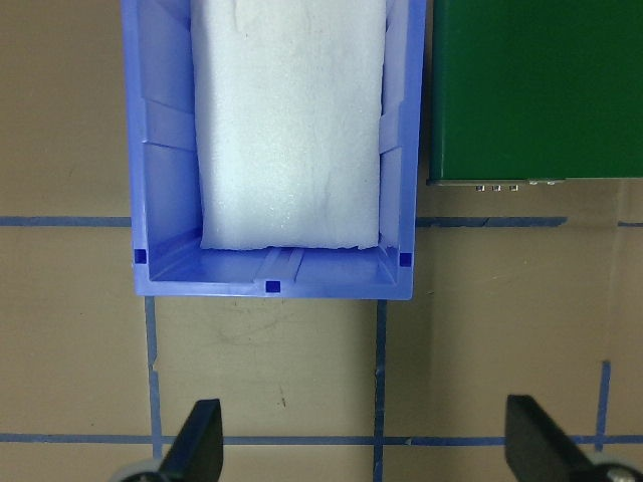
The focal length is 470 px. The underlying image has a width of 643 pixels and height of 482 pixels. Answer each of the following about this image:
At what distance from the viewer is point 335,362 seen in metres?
0.49

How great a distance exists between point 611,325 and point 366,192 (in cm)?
29.7

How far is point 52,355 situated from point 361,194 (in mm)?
364

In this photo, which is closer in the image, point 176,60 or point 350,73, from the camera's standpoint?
point 176,60

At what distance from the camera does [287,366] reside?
19.31 inches

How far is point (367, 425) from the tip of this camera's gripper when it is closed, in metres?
0.37

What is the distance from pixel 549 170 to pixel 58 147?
0.45 m

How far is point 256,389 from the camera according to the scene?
0.49m

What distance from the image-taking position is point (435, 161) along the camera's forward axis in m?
0.39

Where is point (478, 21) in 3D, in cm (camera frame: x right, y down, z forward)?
(12.3, -17.6, 37.0)

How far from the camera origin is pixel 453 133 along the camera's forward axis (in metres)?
0.38

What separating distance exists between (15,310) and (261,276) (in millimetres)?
310

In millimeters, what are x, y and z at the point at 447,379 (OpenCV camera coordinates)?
(130, 144, 493)

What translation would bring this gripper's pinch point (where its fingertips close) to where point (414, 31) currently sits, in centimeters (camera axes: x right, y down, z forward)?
(4.7, -19.8, 14.9)

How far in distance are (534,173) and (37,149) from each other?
0.46 meters

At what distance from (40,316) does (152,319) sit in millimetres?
116

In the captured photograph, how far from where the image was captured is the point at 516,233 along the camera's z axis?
18.47 inches

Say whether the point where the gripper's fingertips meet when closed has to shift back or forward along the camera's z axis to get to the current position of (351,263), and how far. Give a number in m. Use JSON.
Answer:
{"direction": "forward", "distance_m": 0.244}

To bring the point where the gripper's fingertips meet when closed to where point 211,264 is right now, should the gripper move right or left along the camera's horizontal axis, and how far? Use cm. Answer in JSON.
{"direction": "left", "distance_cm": 10.8}

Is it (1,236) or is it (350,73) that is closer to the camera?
(350,73)

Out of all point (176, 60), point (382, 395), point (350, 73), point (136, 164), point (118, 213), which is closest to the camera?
point (136, 164)

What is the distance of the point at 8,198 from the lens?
464mm

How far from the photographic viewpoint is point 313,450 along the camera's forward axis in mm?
505

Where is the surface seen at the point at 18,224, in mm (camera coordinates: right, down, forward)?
(-307, -19, 468)

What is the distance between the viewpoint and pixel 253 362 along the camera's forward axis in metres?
0.49

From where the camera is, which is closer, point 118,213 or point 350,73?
point 350,73

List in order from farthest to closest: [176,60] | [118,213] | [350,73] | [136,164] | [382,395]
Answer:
[382,395] → [118,213] → [350,73] → [176,60] → [136,164]
